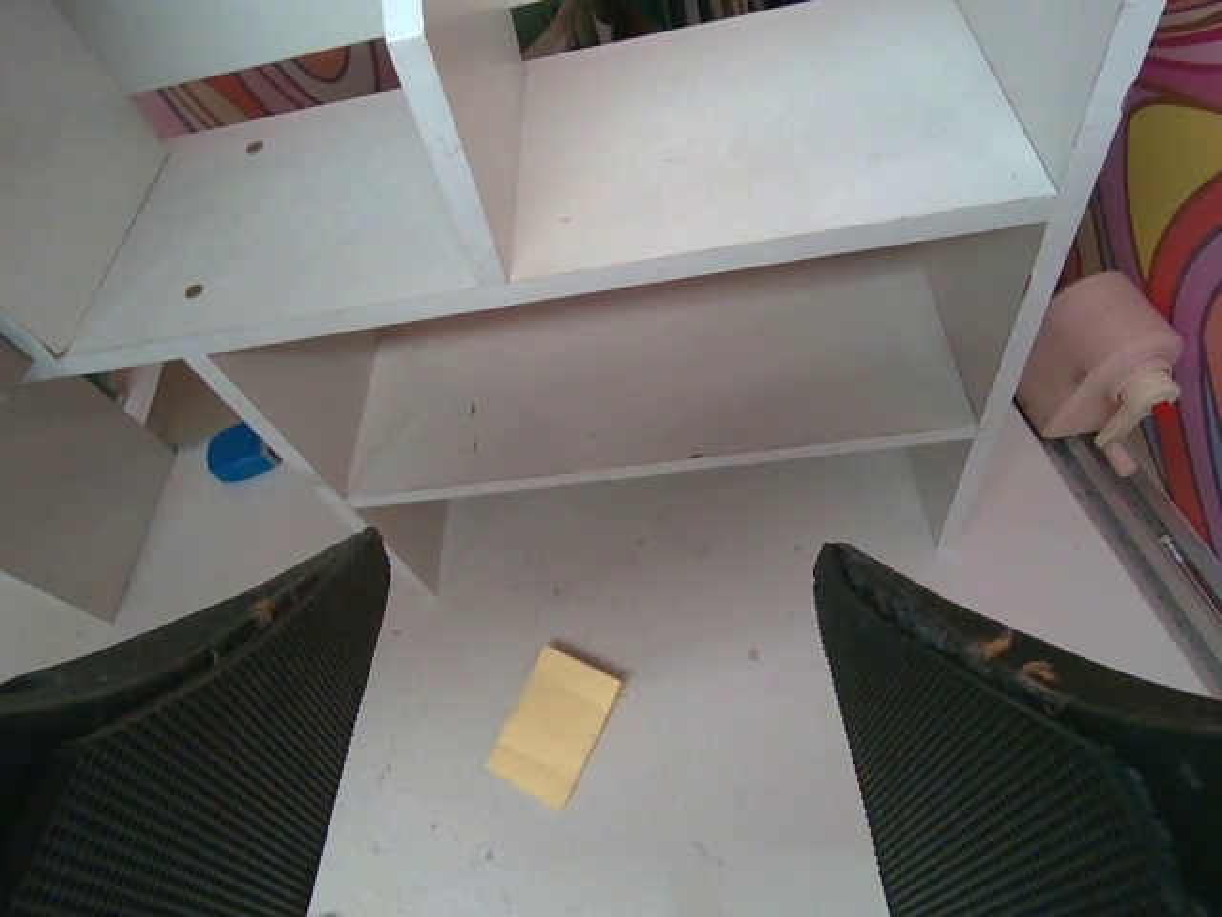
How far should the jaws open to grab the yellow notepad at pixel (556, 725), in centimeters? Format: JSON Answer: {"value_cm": 5.1}
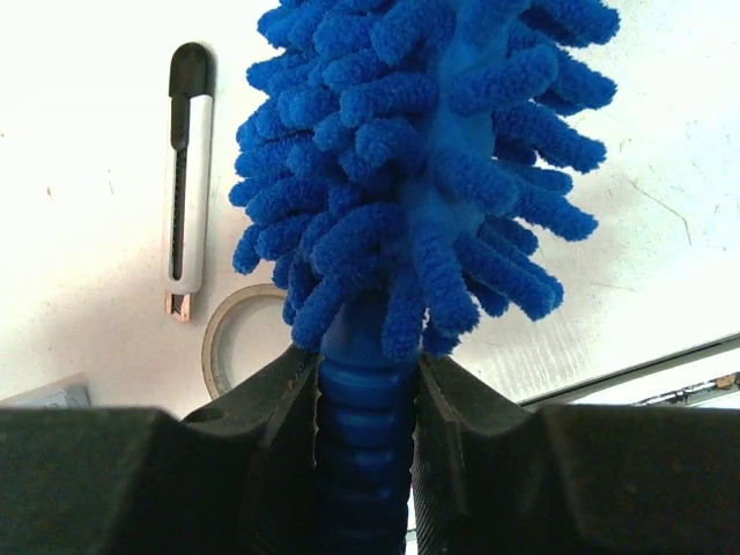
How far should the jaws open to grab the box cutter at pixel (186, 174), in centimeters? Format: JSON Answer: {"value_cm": 2.6}
